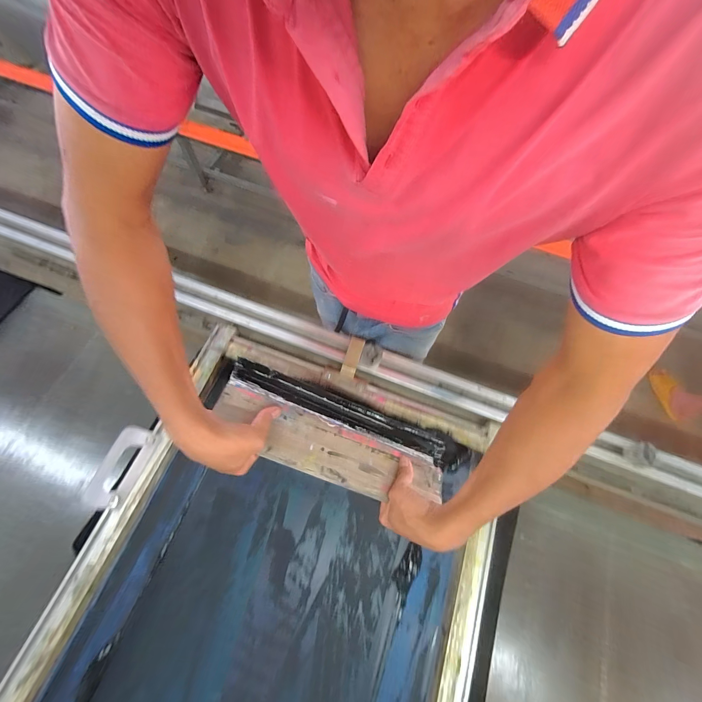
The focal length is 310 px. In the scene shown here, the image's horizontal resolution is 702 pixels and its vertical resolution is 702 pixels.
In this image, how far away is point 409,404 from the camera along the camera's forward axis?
1.840 ft

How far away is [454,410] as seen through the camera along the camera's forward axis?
1.889 feet

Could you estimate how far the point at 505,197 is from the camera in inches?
8.48

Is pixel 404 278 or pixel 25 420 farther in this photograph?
pixel 25 420

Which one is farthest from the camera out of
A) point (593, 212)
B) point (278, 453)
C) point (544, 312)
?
point (544, 312)

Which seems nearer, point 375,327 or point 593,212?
point 593,212

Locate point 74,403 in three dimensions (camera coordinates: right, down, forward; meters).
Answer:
(-0.495, 0.094, 0.556)

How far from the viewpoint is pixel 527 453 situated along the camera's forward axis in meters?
0.33

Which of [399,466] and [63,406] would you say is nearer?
[399,466]

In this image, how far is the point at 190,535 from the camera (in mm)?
486

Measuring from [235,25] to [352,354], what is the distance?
0.44 metres

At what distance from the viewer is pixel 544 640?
1.501 ft

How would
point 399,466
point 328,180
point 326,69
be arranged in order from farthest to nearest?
1. point 399,466
2. point 328,180
3. point 326,69

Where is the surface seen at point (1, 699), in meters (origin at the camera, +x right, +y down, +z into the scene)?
(-0.432, 0.430, 0.384)

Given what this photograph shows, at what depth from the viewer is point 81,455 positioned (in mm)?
520

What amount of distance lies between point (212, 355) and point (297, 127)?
45.3 centimetres

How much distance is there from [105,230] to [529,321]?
5.433ft

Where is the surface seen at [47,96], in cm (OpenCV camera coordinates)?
(-164.0, -137.4, 167.9)

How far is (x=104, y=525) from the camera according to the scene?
18.25 inches

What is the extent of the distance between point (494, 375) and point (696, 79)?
1.39m

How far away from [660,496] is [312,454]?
0.59 m

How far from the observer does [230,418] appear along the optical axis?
1.372 feet

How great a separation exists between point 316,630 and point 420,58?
2.091ft
